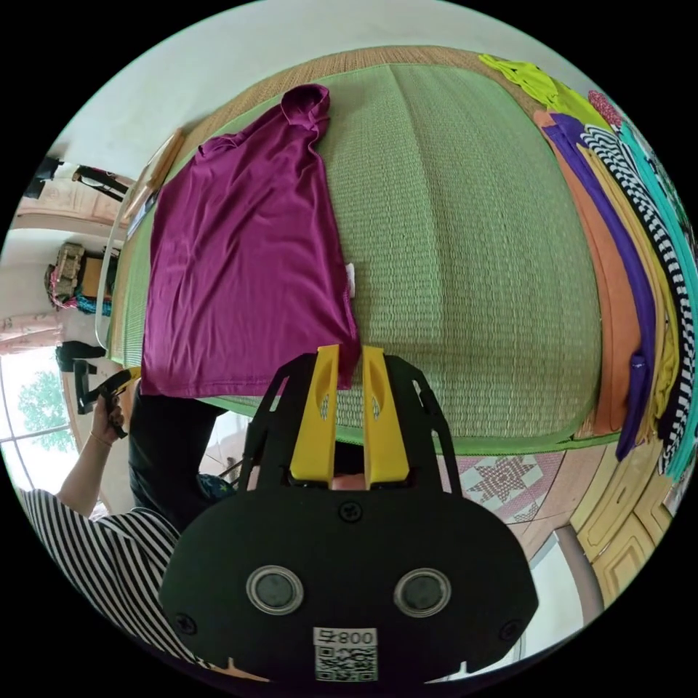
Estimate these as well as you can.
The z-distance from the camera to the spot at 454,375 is 7 in.
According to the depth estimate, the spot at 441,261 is 7 in from the camera.
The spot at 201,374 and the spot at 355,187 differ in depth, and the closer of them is the spot at 355,187.
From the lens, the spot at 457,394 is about 7 in away.
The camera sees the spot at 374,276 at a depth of 7 in.
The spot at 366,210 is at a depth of 7 in.
